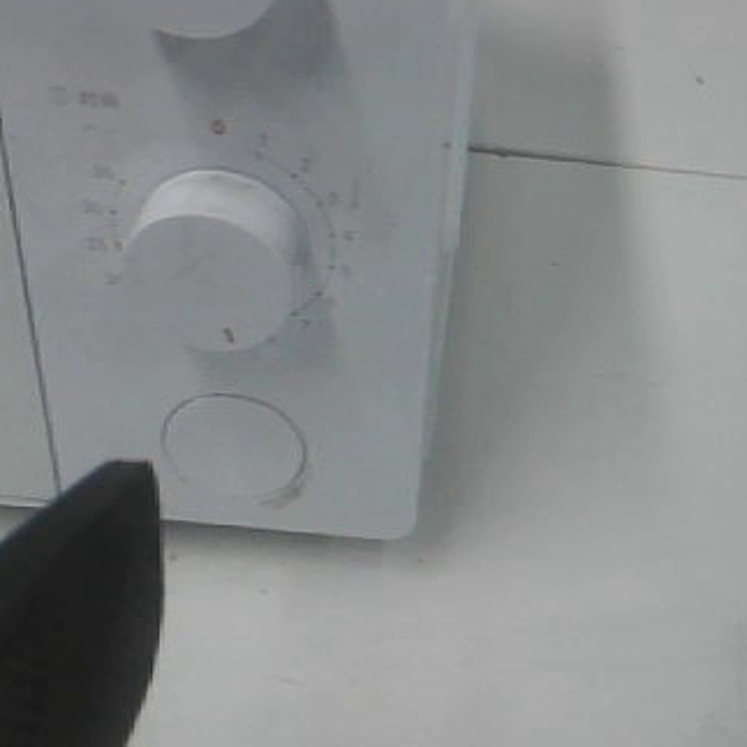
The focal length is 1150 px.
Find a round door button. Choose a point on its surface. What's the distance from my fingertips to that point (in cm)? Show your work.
Where the fingertips would meet: pixel (494, 540), depth ≈ 12.0 cm
Round door button: pixel (230, 449), depth ≈ 29.1 cm
Ahead = object depth − fingertip depth = 29.1 − 12.0 = 17.1 cm
Right of the fingertips ≈ -6.6 cm
Down from the fingertips ≈ 2.1 cm
Total distance = √(ahead² + right² + down²) = √(17.1² + (-6.6)² + 2.1²) = 18.4 cm
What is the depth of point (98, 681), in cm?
10.1
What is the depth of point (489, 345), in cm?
41.2
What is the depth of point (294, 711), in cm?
28.1
